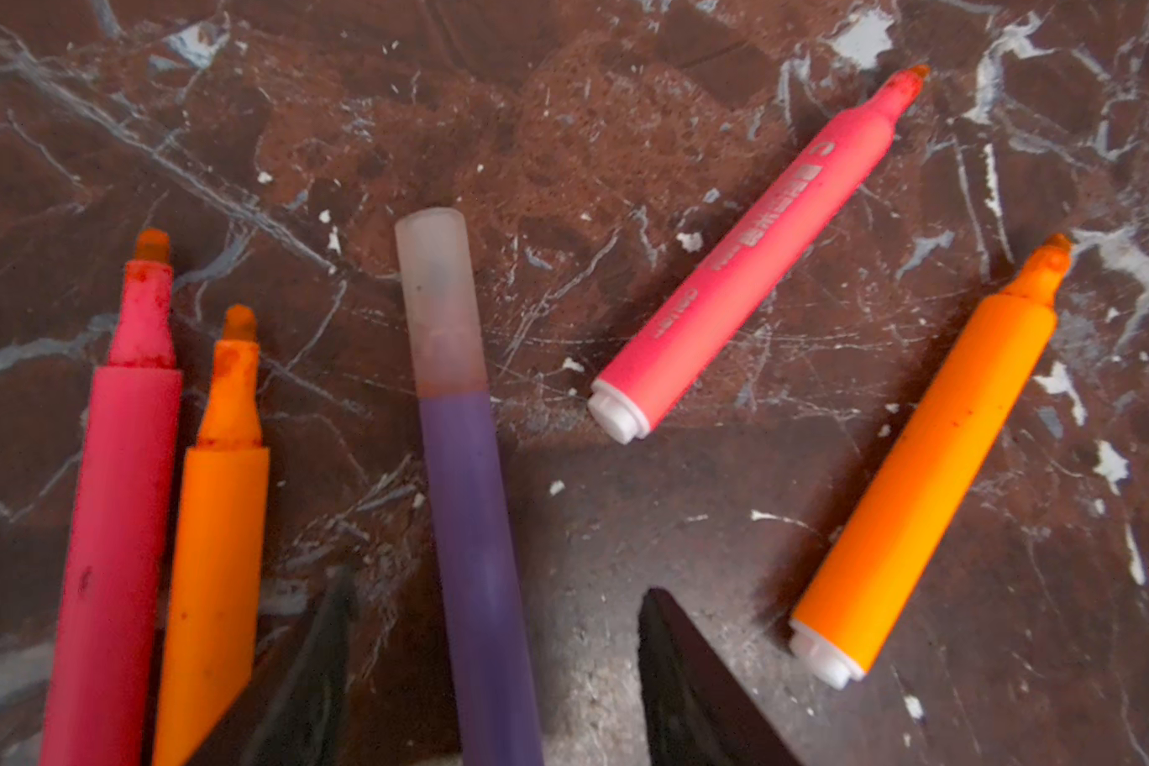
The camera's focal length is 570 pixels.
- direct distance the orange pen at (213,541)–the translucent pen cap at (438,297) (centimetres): 6
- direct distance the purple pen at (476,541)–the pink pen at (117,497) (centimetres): 7
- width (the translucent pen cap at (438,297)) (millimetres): 15
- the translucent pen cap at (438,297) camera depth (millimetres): 117
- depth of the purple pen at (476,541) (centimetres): 11
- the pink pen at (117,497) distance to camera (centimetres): 10
